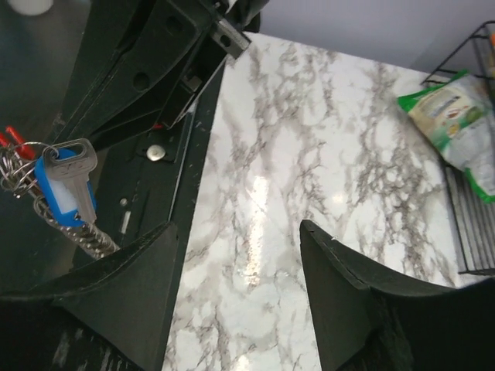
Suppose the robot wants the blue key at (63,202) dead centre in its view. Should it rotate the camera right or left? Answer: Left
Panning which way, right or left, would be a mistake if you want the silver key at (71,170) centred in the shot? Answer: Right
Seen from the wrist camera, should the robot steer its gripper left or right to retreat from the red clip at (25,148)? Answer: Right
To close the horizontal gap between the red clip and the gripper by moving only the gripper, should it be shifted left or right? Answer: Left
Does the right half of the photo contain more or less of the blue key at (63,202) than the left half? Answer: Less
